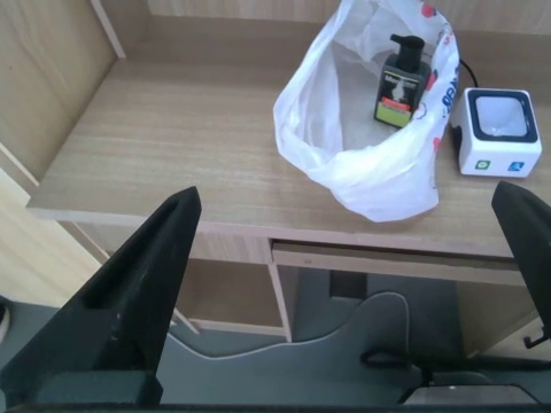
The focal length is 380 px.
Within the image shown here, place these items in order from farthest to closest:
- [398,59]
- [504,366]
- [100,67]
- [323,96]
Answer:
1. [504,366]
2. [100,67]
3. [323,96]
4. [398,59]

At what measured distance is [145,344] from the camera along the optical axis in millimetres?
90

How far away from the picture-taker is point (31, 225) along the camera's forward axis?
67.6cm

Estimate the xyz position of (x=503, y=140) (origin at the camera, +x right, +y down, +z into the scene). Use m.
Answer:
(0.295, -0.085, 0.472)

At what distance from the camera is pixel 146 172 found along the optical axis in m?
0.550

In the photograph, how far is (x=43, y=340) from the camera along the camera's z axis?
0.077 metres

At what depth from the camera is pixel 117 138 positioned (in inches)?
23.36

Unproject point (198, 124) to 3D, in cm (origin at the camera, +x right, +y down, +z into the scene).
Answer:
(-11.8, -12.5, 60.1)

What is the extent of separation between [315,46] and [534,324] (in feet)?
2.179

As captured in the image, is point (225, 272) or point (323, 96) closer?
point (323, 96)

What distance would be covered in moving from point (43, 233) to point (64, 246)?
0.044 metres

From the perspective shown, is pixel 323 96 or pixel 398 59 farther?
pixel 323 96

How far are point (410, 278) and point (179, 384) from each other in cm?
73.8

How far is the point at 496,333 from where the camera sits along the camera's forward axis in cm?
83.1

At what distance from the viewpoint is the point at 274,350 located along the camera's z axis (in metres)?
1.079

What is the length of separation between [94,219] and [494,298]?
2.811 ft

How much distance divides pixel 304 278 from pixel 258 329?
0.231 meters

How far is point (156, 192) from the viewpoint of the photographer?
1.738ft

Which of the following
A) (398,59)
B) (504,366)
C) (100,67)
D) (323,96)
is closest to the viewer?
(398,59)

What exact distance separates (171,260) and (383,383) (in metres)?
1.059

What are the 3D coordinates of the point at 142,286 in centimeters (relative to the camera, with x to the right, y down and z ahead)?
(-3.0, 1.8, 9.0)

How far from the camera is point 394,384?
99.7 cm

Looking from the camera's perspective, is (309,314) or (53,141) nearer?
(53,141)
